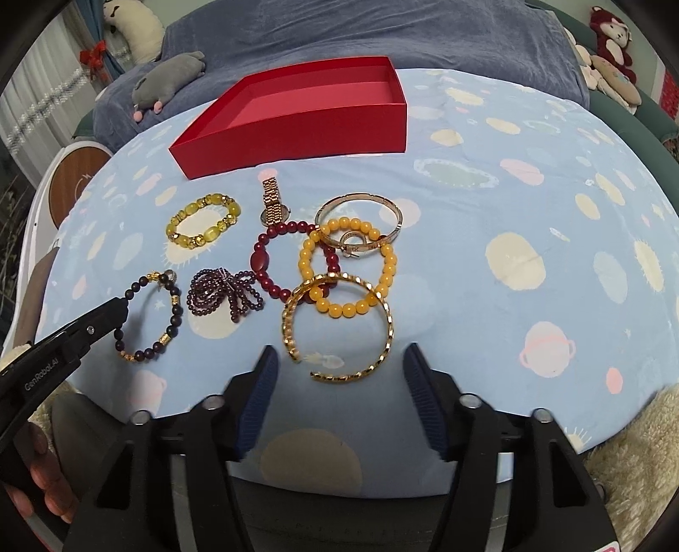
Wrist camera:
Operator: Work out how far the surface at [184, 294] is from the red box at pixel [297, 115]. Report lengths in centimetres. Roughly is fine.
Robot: ~17 centimetres
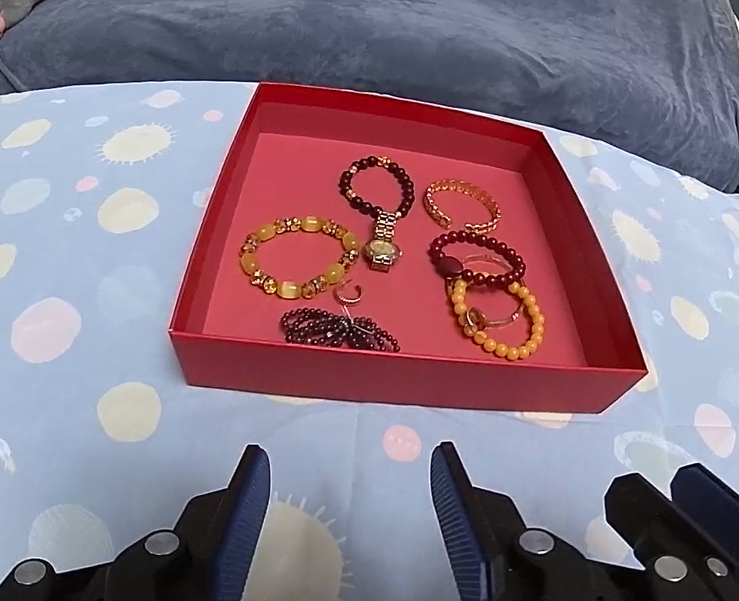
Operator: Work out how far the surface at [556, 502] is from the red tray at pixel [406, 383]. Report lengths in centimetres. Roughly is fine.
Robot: ~11 centimetres
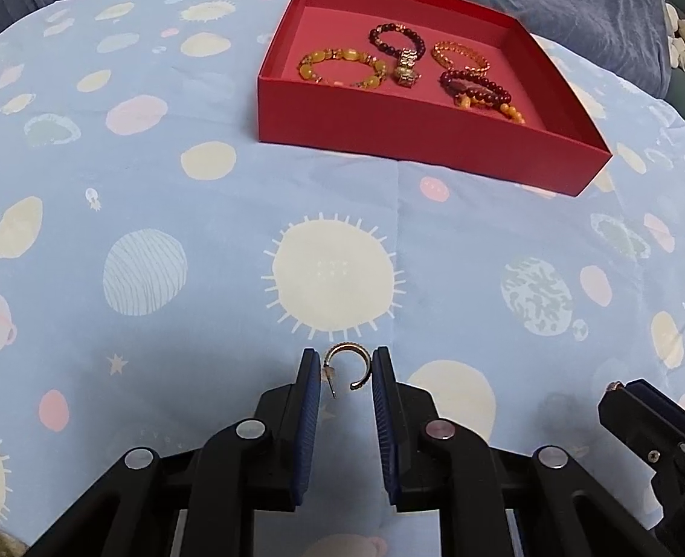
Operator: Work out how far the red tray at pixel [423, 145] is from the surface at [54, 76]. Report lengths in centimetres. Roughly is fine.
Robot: ~34 centimetres
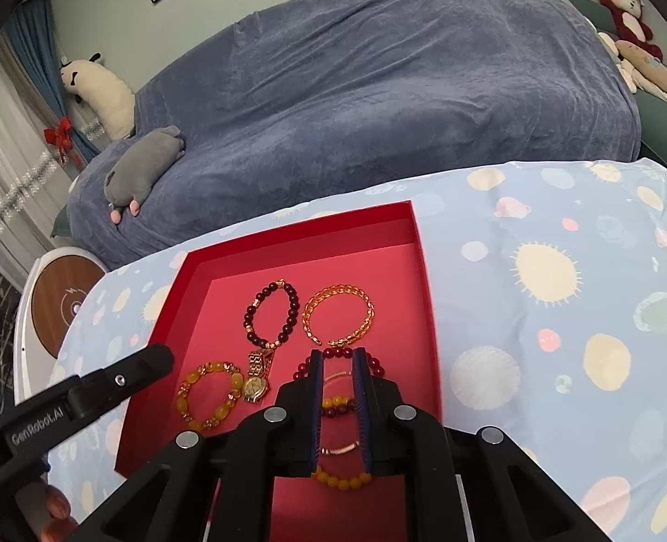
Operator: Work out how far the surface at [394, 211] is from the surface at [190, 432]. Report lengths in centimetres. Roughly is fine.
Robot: ~21 centimetres
